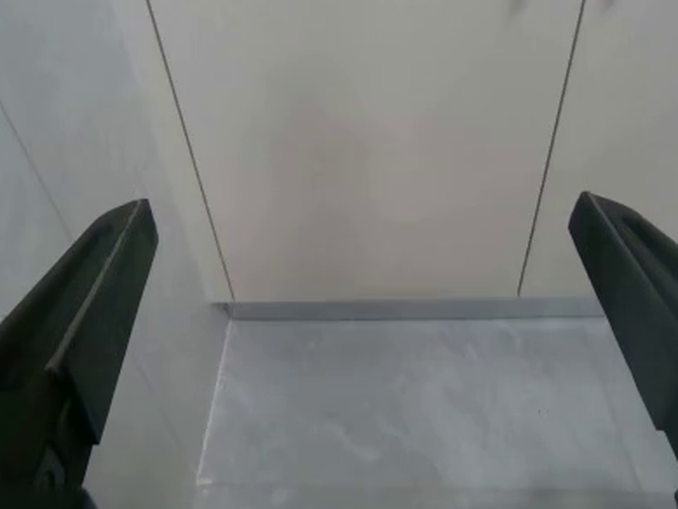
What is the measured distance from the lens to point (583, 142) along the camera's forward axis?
0.566 meters

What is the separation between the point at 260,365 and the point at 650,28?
611mm

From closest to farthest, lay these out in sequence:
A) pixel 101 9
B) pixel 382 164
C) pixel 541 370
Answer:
pixel 101 9
pixel 382 164
pixel 541 370

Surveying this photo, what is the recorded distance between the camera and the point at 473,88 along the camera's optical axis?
0.535 m

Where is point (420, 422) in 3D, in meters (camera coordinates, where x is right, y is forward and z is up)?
(0.106, 0.753, -0.219)

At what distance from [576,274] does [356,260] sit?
277 millimetres

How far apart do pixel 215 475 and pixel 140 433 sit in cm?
21.0

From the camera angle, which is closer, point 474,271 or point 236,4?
point 236,4

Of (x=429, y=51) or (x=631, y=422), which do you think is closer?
(x=429, y=51)

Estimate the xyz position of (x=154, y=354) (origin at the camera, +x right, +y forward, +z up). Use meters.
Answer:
(-0.195, 0.598, -0.105)

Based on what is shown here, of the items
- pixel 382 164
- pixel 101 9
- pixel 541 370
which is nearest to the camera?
pixel 101 9

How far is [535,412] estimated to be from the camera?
752 mm

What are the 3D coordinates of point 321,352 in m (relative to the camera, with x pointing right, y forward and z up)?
(-0.026, 0.817, -0.140)

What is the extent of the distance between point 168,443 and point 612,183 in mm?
559

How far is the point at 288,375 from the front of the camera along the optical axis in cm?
80.1

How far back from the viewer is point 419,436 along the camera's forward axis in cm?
74.8

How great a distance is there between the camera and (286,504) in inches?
28.11

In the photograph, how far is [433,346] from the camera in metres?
0.813

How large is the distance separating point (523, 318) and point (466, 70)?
43.5 cm

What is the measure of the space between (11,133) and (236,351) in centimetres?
52.5

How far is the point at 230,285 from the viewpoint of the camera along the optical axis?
0.765 m

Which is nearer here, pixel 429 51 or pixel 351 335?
pixel 429 51

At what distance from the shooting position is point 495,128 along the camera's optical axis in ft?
1.859
